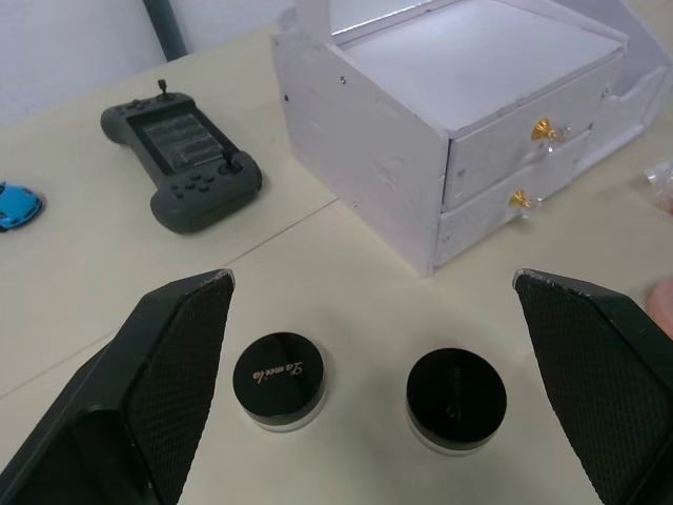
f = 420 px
How wide does the black compact at (279, 372) measure?
Answer:
0.052 m
What's the z-distance of the drawer at (477, 218) from the camera?
Answer:
0.274 m
If you measured from the camera, would the game controller at (204, 178) or the black compact at (279, 372) be closer?
Answer:
the black compact
